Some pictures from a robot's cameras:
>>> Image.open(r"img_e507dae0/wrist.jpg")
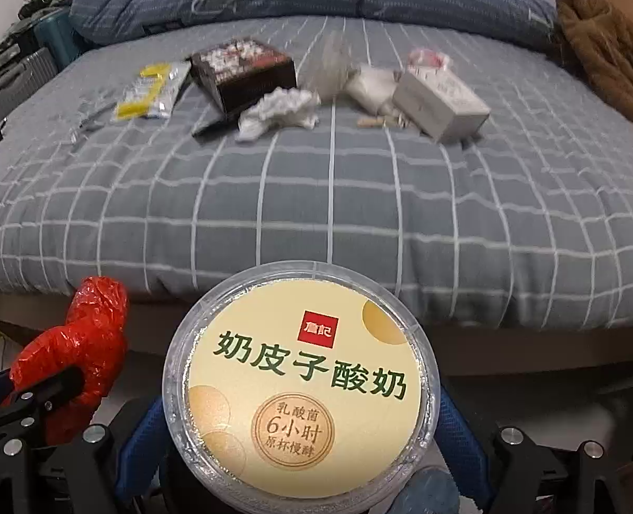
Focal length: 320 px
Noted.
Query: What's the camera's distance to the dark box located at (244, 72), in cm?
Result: 29.7
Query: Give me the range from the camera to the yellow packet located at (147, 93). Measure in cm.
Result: 33.8
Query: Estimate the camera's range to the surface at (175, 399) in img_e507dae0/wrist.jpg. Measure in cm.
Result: 7.7
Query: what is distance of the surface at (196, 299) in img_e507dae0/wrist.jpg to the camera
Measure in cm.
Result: 23.7
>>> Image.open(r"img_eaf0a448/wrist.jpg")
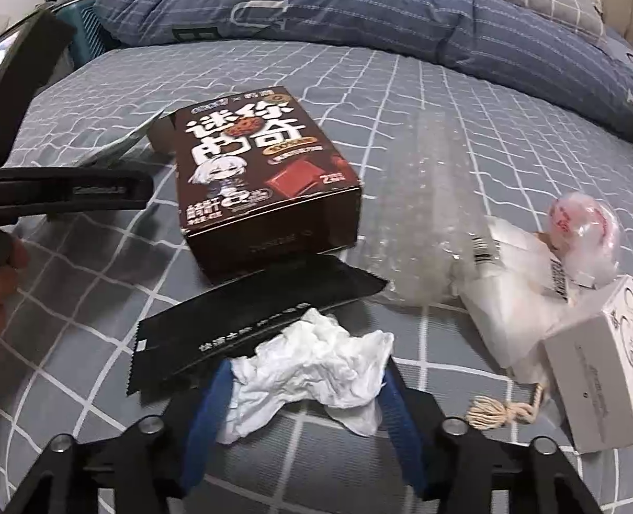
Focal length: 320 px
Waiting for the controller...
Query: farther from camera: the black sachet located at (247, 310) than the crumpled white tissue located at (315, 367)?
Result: Yes
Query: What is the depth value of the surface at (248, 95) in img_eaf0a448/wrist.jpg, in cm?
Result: 22.6
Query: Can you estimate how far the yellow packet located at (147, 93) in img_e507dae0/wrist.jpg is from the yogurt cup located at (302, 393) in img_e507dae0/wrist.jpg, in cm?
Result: 41.8
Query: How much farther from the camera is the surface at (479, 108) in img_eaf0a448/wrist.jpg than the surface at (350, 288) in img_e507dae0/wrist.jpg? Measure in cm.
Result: 30.5
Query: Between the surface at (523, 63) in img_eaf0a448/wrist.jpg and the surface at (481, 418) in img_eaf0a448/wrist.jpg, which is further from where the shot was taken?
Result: surface at (523, 63) in img_eaf0a448/wrist.jpg
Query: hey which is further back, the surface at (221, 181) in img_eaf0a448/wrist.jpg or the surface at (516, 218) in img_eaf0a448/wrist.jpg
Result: surface at (516, 218) in img_eaf0a448/wrist.jpg
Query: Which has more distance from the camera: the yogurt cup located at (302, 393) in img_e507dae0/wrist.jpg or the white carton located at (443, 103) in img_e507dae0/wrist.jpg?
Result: white carton
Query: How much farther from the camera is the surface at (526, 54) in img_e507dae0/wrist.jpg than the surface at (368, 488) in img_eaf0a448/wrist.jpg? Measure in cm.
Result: 55.6
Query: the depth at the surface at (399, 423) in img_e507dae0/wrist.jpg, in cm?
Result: 7.9
